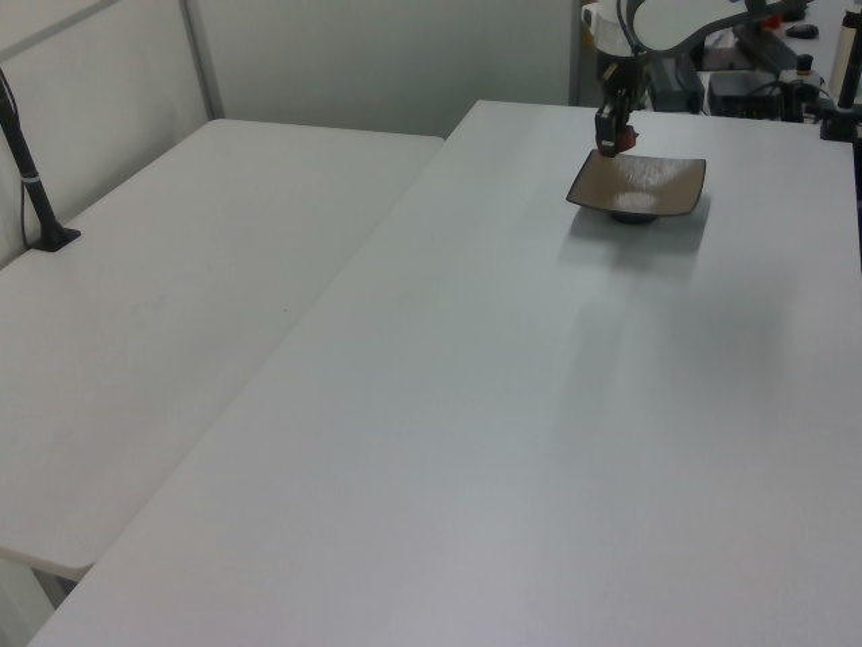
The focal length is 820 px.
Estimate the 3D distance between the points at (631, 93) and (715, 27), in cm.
26.9
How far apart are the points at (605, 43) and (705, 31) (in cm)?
19.3
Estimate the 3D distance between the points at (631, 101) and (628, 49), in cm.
12.4
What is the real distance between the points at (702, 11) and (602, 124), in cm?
27.0
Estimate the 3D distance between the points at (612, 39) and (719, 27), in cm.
19.5
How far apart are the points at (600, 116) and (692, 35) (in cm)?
23.2
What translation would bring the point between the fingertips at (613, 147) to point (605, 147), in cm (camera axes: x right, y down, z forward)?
-2.0, 0.7, -3.1
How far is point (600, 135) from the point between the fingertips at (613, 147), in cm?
7.4
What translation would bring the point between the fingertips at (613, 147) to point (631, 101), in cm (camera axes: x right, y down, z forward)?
1.3, -5.7, -6.1
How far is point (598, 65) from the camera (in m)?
1.201
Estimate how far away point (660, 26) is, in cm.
99.5
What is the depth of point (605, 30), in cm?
114.0
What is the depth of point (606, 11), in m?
1.124
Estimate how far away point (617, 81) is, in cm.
118.9
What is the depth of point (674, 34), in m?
0.996
